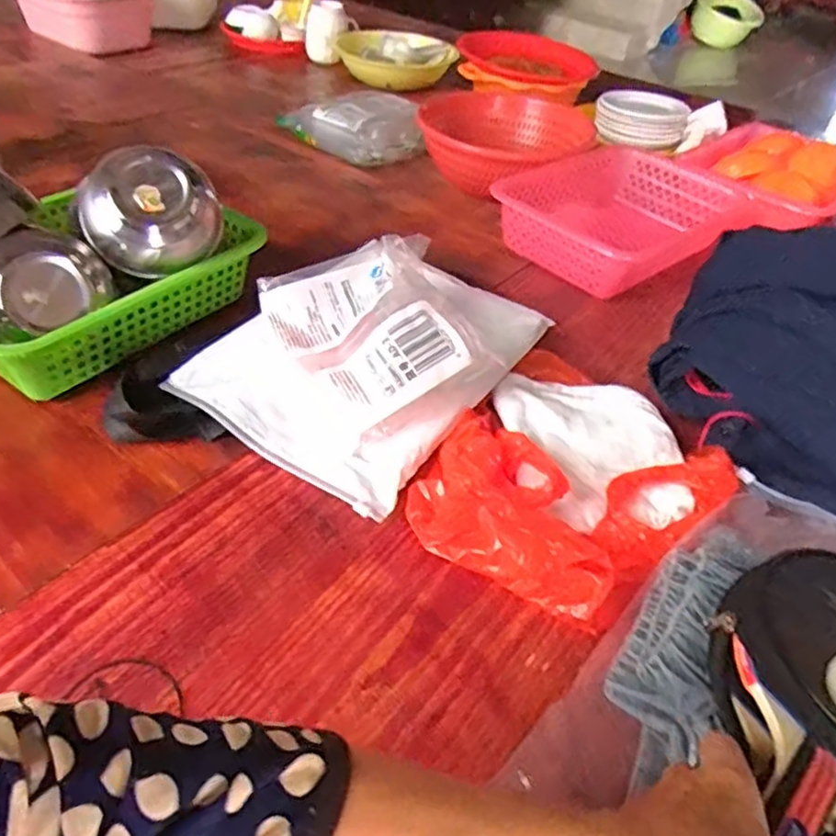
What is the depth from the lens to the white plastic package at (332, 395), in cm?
59.3
